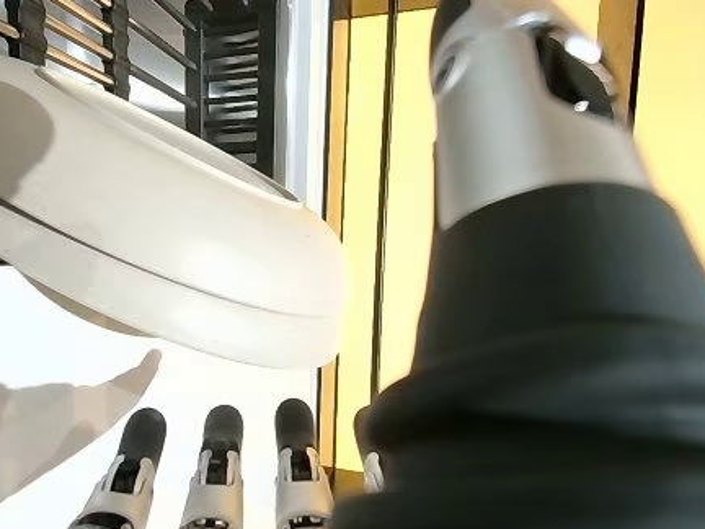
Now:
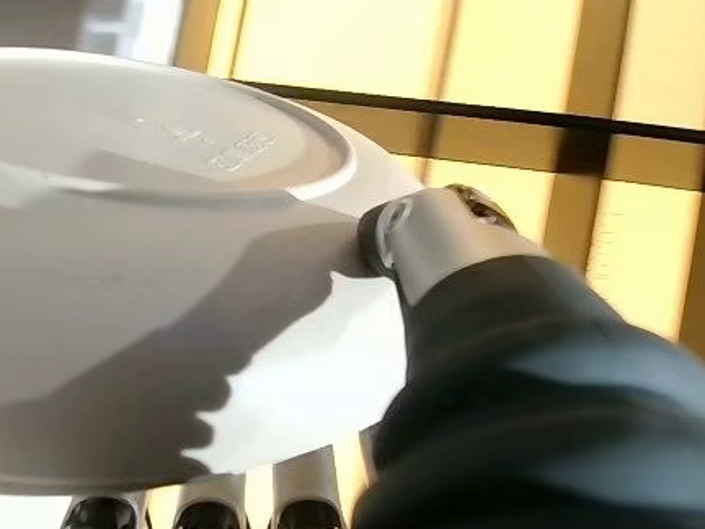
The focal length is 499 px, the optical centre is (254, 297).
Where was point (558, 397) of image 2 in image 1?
on the gripper
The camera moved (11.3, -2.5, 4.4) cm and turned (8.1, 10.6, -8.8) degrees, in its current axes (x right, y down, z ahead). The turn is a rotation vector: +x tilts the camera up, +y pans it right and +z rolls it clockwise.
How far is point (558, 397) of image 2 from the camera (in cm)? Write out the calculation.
Match in image 1: it moves with the camera, so can't triangulate
Depth ≈ 4.9 cm
